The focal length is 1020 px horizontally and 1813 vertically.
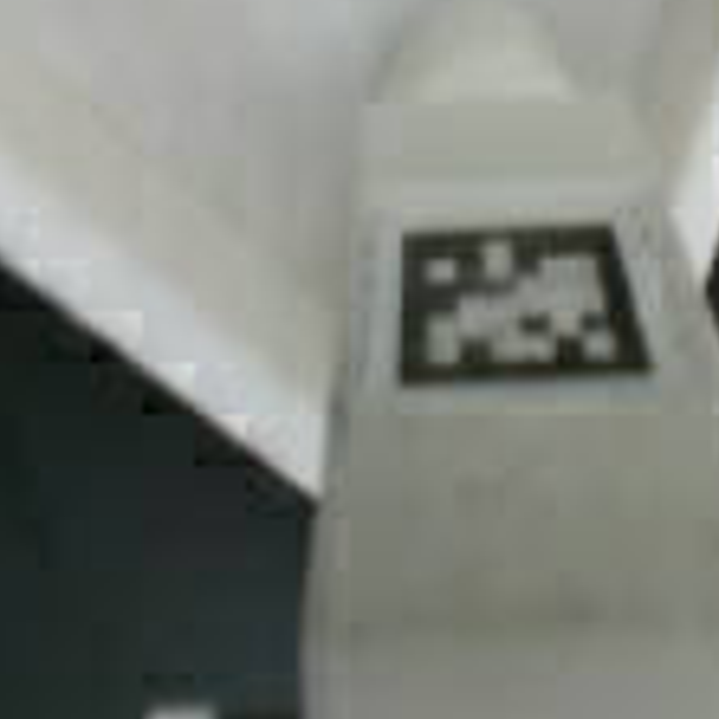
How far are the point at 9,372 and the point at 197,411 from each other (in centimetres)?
2.8

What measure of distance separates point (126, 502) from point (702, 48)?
9.5cm

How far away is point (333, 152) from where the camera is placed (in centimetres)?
15.0

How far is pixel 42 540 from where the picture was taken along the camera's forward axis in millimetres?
165

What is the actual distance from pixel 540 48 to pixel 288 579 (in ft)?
0.204

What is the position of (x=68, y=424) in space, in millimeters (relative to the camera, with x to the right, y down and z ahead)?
(-44, 5, 161)

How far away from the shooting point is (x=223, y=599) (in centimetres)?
16.7

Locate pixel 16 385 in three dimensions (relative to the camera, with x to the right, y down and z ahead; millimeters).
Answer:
(-51, 2, 160)

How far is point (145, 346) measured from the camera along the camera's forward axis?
0.146 m

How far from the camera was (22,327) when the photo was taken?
0.519 ft

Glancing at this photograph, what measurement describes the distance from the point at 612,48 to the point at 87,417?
0.085m

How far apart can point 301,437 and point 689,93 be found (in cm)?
6.3

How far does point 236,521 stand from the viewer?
0.539 ft

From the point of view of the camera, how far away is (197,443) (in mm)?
161

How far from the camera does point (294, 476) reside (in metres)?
0.150

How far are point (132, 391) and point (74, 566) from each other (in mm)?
19

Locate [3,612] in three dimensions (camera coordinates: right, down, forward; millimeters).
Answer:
(-55, 22, 167)

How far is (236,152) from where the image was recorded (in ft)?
0.494
